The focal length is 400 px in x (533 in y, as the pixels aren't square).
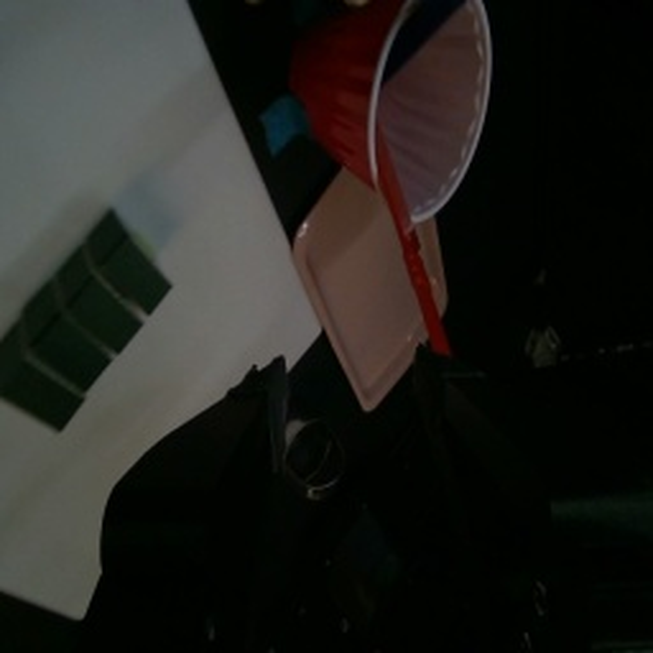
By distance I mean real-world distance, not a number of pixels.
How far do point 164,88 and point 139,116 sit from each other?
0.065 feet

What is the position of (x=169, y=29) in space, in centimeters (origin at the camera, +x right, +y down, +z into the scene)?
(-9.1, -12.8, 22.6)

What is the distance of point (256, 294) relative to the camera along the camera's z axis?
1.112 ft

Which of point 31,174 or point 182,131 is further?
point 182,131

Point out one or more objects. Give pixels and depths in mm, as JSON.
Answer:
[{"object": "roll", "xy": [77, 320], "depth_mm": 211}]

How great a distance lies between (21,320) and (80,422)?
0.239 ft

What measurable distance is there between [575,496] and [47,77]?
0.254m

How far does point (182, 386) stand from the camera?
32.1cm

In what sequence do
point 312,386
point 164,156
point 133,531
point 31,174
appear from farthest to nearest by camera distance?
1. point 312,386
2. point 164,156
3. point 31,174
4. point 133,531

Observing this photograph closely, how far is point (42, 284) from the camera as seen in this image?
0.229 metres

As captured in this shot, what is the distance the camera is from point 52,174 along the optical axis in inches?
8.42

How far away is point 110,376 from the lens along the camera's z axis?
0.911 ft

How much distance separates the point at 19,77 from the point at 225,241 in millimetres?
138

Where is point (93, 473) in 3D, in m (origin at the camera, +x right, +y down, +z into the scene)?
(-0.176, 0.081, 0.294)

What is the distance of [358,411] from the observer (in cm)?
50.9

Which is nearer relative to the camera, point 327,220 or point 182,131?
point 182,131

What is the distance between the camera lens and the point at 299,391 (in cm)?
42.0

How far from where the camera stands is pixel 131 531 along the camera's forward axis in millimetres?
70
